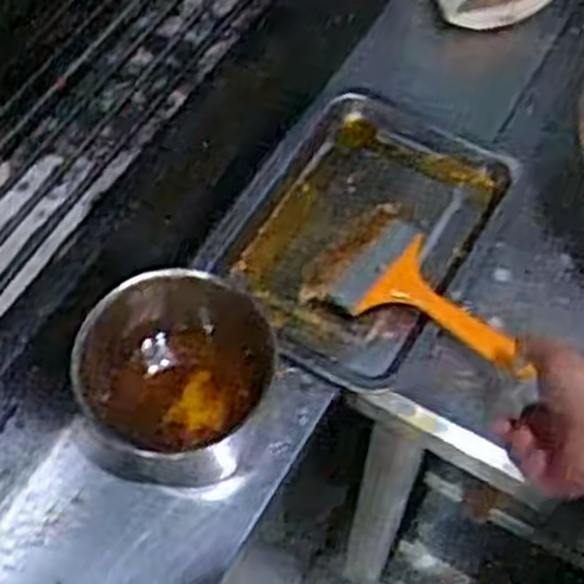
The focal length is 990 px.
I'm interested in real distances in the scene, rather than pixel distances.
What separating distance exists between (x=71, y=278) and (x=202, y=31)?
235 mm

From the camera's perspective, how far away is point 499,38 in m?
0.96

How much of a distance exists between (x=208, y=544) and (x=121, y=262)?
236 mm

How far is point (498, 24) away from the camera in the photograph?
957 millimetres

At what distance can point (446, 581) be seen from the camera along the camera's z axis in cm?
127.8

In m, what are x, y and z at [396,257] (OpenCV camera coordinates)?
(0.081, -0.027, 0.778)

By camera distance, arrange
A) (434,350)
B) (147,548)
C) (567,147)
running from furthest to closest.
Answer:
(567,147) → (434,350) → (147,548)

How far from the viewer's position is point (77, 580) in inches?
27.45

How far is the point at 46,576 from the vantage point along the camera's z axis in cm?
69.5

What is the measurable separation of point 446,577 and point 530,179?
24.46 inches

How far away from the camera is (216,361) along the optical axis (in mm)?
755

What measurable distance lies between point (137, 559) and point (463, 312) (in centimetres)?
30.5

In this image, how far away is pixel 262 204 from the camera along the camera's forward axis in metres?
0.85

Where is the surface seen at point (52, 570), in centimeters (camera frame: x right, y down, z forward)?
(-17.0, 19.8, 69.8)

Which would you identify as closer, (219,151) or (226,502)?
(226,502)

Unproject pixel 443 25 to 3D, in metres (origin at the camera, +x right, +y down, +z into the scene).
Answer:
(0.144, -0.252, 0.954)

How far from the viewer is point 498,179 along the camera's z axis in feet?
2.85

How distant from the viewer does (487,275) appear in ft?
2.74

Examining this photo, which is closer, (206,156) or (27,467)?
(27,467)

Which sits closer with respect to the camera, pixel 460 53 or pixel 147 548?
pixel 147 548

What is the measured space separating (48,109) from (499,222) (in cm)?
37.6

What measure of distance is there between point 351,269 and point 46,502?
0.29 meters

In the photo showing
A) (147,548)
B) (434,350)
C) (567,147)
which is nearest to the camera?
(147,548)
